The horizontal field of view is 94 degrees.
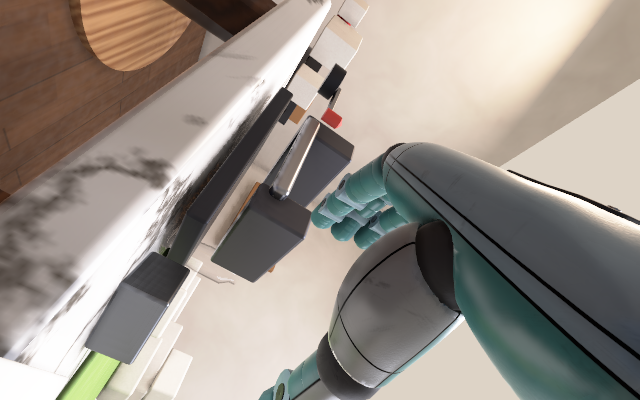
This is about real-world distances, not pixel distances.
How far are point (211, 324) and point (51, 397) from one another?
6.449 feet

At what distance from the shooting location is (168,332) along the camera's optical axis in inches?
40.44

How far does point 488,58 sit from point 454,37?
247 millimetres

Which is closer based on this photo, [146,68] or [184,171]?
[184,171]

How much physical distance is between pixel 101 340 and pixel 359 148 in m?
2.365

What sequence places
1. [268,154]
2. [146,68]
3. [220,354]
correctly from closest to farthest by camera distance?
[146,68] < [220,354] < [268,154]

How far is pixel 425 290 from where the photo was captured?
82 millimetres

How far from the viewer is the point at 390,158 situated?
13.3 cm

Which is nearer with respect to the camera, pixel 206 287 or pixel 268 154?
pixel 206 287

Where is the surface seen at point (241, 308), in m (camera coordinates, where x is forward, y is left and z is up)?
(2.110, 0.553, -0.765)

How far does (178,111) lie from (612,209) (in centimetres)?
21.7

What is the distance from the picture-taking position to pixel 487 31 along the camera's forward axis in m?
1.709

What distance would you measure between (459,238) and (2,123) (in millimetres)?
1466

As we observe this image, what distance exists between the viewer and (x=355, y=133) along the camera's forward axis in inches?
93.51

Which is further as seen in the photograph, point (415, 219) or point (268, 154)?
point (268, 154)

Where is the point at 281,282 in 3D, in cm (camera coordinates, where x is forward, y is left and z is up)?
(237.7, 30.6, -65.5)

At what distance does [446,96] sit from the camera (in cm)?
201.1

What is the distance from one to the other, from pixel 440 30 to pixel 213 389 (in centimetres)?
251.2

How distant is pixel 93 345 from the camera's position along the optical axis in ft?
0.678

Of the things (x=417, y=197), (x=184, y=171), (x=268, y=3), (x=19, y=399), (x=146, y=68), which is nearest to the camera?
(x=417, y=197)

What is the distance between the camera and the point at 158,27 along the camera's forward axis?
1.428 metres

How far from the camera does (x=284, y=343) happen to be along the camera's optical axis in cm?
214.1

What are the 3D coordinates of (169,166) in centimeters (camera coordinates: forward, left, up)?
(17.6, 8.9, 2.0)
